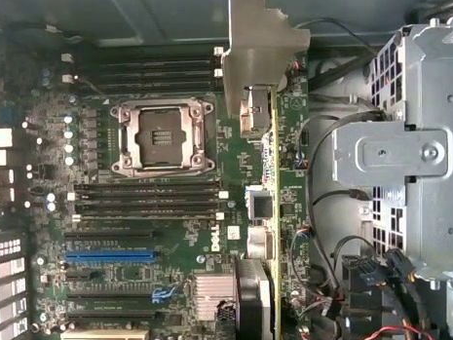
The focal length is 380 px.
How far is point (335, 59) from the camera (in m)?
0.381
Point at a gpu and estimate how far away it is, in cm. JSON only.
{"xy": [259, 308], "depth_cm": 12.4}
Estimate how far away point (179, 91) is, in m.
0.375
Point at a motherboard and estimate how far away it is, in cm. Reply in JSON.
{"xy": [163, 210], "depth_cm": 38.0}
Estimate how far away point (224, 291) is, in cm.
37.6
